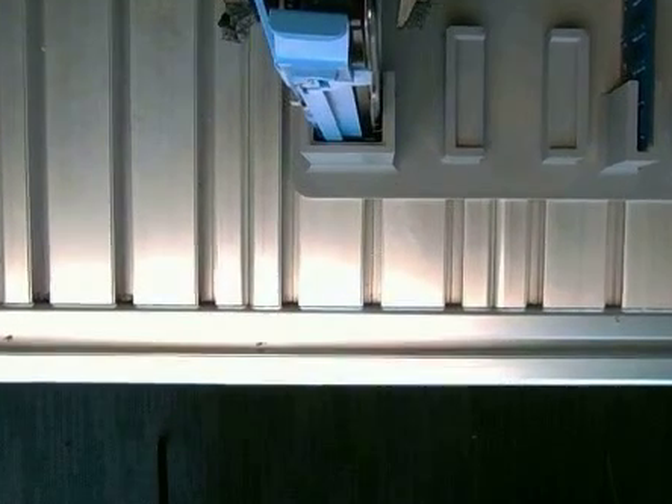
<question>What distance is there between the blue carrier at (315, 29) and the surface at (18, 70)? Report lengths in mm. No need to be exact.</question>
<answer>232 millimetres or so.</answer>
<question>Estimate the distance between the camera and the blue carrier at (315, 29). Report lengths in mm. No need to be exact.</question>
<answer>I'd say 129 millimetres.</answer>
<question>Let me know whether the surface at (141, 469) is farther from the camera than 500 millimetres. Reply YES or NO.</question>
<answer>YES.</answer>
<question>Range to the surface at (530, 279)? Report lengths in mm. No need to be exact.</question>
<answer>Somewhere near 281 millimetres.</answer>
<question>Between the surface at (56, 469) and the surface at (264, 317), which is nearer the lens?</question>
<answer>Looks like the surface at (264, 317).</answer>
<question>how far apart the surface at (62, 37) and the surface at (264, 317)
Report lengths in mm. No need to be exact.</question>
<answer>About 165 millimetres.</answer>
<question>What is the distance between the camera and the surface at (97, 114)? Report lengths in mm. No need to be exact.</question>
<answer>That's 302 millimetres.</answer>
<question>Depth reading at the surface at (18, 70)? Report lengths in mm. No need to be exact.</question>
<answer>About 305 millimetres from the camera.</answer>
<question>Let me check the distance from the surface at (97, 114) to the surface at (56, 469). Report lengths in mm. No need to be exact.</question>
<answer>Roughly 997 millimetres in a straight line.</answer>
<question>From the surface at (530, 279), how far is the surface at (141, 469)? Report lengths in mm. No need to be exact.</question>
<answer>Somewhere around 990 millimetres.</answer>
